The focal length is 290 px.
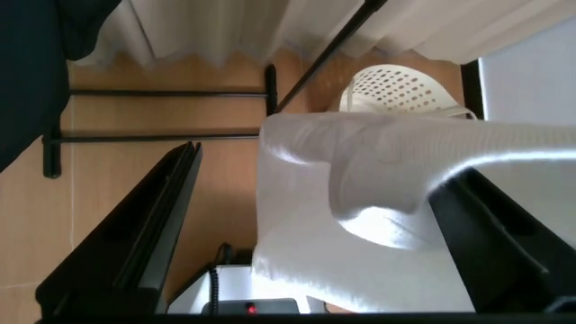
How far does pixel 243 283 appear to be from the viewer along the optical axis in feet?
2.92

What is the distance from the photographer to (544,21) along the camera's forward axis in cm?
100.4

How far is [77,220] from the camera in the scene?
948 millimetres

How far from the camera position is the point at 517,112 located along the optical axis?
3.932ft

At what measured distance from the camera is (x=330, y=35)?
103.9 cm

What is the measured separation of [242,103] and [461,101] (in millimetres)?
1052

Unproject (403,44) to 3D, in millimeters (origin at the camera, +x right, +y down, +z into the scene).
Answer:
(488, -486, 1199)

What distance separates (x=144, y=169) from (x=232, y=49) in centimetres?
53.8

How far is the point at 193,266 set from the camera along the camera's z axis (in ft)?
3.32

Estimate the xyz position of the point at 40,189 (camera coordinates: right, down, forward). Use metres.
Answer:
(-0.790, 0.089, 0.933)

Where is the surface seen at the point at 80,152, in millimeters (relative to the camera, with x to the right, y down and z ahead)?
(-692, -32, 978)

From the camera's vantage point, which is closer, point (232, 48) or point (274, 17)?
point (274, 17)

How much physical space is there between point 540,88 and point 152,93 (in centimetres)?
145.8

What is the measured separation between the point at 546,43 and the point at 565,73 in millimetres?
139

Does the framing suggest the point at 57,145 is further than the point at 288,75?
No

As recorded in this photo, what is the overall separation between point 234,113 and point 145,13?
1.460 feet

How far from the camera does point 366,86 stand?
43.14 inches

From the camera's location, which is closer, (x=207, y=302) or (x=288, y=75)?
(x=207, y=302)

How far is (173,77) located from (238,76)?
0.789ft

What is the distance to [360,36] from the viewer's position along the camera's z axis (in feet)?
3.61

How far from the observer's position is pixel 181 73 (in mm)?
1089
